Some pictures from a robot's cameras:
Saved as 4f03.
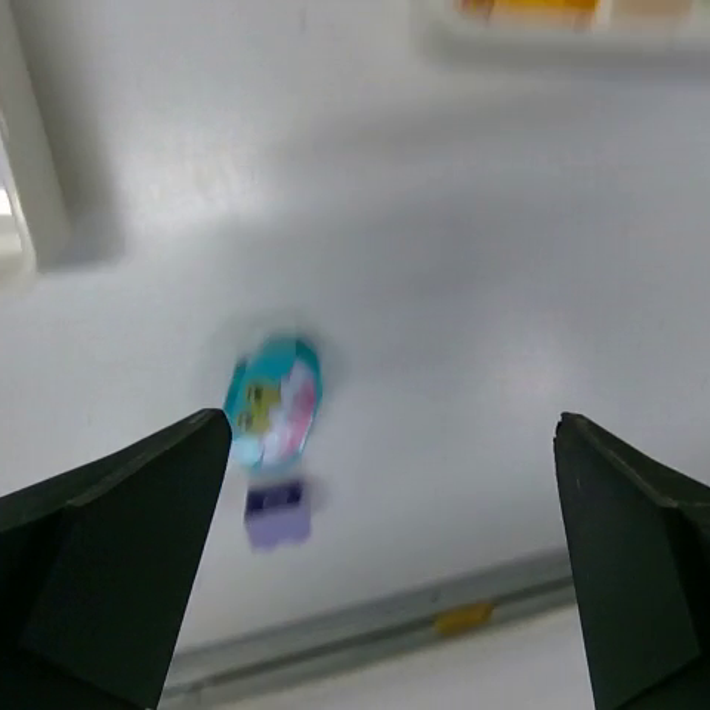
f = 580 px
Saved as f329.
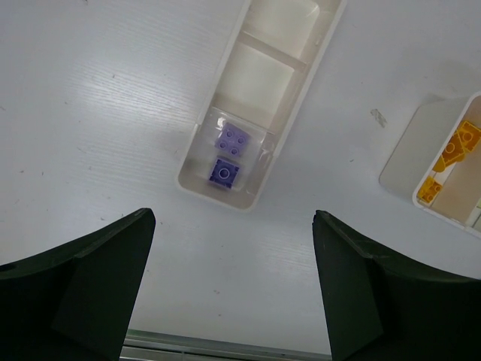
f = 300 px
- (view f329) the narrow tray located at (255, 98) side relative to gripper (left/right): Right
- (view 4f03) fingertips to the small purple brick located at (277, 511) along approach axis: 45 mm
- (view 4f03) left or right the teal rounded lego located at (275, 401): Left
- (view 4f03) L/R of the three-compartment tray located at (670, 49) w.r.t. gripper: Right
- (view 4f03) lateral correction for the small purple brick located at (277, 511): 59 mm to the left
